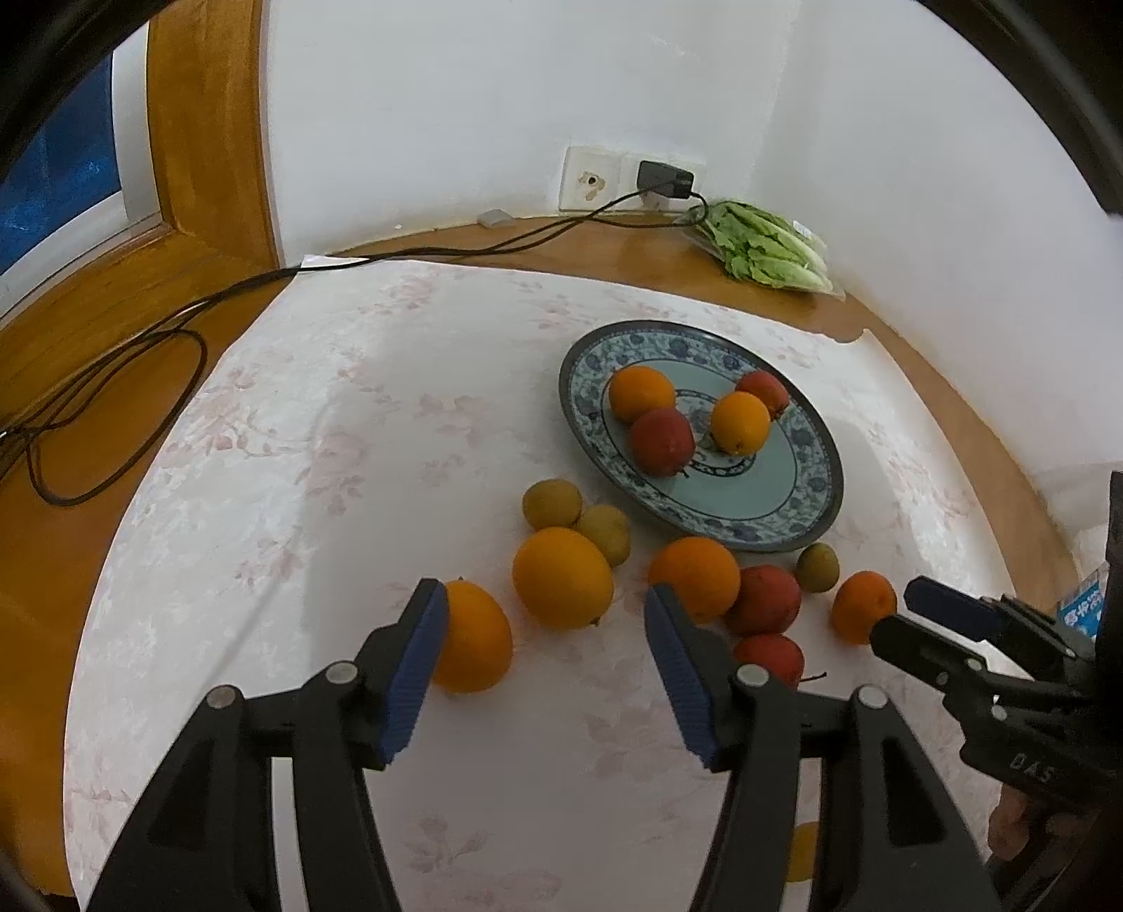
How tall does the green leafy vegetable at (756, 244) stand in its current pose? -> 7.0 cm
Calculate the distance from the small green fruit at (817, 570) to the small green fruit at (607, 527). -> 10.5 cm
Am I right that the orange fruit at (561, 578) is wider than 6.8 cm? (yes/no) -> no
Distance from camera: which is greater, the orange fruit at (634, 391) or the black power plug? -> the black power plug
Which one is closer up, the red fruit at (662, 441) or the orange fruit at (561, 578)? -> the orange fruit
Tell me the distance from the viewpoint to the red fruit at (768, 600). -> 14.6 cm
